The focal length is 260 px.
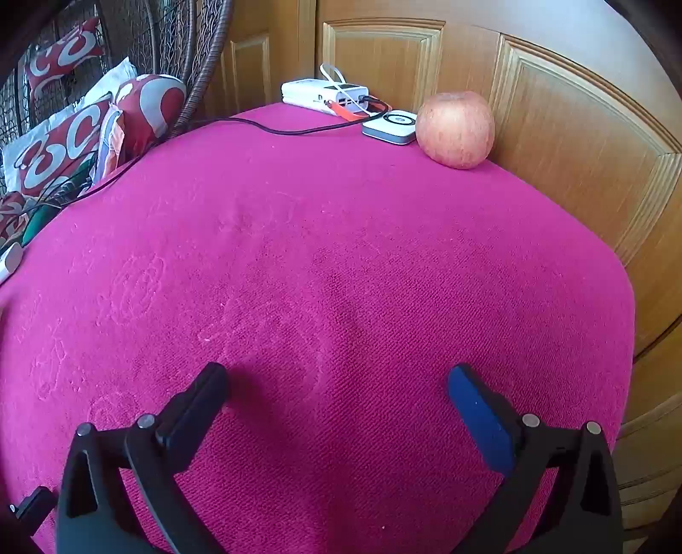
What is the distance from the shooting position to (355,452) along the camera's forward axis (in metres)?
0.093

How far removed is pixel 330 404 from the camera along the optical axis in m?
0.106

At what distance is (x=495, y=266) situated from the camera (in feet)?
0.495

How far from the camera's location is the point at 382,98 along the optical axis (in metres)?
0.323

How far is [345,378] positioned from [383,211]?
12.1cm

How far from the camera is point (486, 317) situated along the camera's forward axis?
129mm

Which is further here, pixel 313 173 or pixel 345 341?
pixel 313 173

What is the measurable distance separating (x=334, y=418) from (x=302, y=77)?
547 mm

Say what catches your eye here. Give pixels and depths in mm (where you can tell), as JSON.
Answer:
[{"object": "panelling", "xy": [554, 128]}, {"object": "table cloth", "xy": [341, 264], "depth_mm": 152}, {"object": "power bank", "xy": [324, 96], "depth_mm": 309}, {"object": "cushions", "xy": [56, 145]}, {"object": "apple", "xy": [455, 129], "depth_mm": 188}, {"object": "white box", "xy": [390, 125], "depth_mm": 259}]

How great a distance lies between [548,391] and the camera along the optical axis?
0.330ft

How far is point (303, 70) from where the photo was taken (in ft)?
1.227

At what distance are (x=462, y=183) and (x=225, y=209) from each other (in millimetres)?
208

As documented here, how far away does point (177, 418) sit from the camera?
65mm

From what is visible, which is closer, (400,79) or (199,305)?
(199,305)

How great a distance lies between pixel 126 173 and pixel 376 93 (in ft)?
1.285

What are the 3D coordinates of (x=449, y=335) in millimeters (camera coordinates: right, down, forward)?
(57, 24, 124)

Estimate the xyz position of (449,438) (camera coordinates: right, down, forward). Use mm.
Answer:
(49, 66, 94)

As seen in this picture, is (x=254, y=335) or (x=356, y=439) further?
(x=254, y=335)
